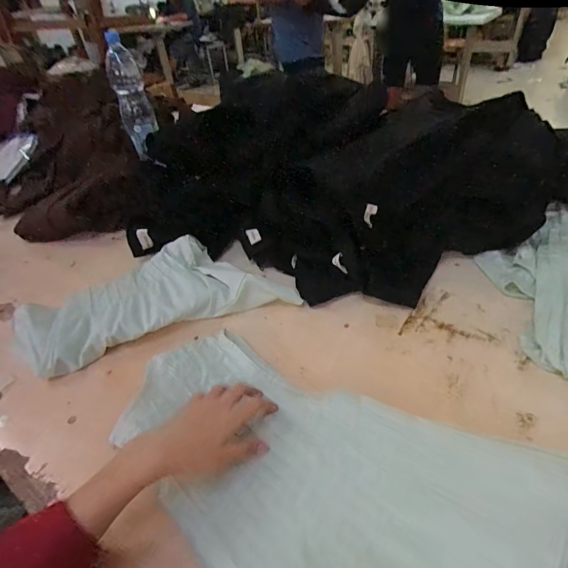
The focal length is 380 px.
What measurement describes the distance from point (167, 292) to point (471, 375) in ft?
1.486

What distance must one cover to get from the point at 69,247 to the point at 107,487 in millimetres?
585

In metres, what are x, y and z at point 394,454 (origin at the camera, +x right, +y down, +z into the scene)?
(0.116, 0.178, 0.394)

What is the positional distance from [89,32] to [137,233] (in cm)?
230.6

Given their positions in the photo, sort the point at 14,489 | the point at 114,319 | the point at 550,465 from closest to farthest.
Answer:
the point at 550,465 → the point at 14,489 → the point at 114,319

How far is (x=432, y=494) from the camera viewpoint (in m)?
0.362

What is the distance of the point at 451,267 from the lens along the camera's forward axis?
629mm

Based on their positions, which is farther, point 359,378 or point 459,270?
point 459,270

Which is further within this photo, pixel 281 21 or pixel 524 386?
pixel 281 21

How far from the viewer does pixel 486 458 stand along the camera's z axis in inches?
14.68

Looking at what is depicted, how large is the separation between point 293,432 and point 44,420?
0.338 metres

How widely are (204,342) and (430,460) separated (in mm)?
325

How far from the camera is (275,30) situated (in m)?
1.866

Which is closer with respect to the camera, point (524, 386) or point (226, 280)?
point (524, 386)

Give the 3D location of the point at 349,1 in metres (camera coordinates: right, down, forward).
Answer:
(0.334, -1.433, 1.918)

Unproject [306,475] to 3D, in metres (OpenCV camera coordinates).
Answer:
(0.023, 0.201, 0.395)

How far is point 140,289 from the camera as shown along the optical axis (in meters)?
0.613

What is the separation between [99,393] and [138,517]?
0.632ft

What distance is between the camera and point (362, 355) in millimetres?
521

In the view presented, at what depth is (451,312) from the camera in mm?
563

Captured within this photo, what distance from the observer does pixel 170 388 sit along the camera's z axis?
1.580 feet

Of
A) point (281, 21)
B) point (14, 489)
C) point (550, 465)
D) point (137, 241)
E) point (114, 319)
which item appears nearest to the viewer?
point (550, 465)

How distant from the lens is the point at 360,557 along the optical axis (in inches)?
13.27
